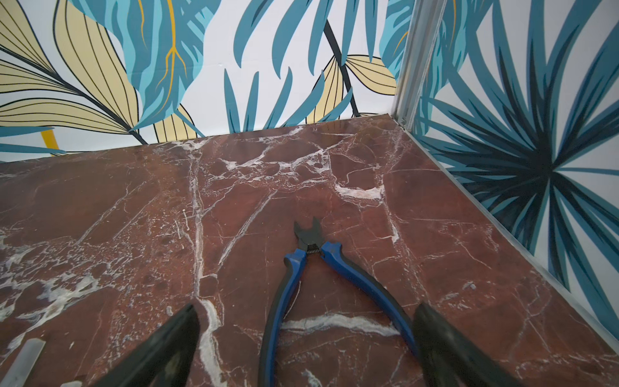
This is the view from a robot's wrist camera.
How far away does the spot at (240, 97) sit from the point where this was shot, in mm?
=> Estimated at 411mm.
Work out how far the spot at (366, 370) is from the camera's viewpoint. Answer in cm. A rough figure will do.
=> I'd say 16cm.
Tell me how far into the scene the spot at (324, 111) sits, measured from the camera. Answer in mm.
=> The depth is 454mm.
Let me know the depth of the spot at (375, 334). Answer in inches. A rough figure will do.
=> Maybe 7in.
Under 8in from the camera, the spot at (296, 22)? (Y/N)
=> N.
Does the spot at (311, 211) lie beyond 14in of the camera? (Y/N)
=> N.
